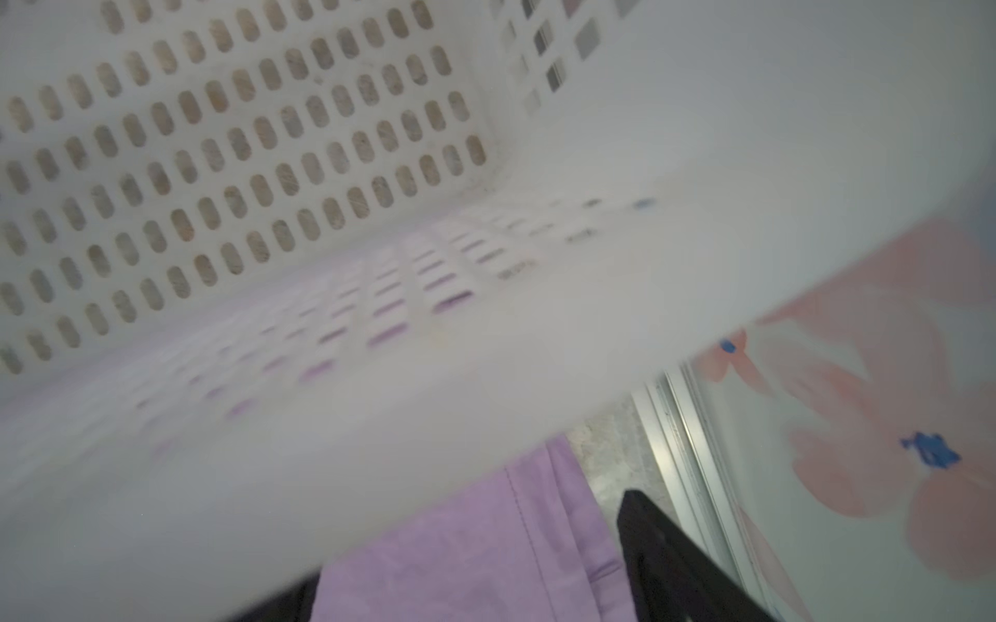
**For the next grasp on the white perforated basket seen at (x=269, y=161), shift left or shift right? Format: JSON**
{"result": "left"}

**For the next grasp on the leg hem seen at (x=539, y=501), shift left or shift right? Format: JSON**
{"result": "right"}

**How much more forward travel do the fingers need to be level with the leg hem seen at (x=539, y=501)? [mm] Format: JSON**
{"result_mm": 37}

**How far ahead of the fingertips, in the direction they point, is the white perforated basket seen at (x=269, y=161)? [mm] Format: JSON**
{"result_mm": 68}

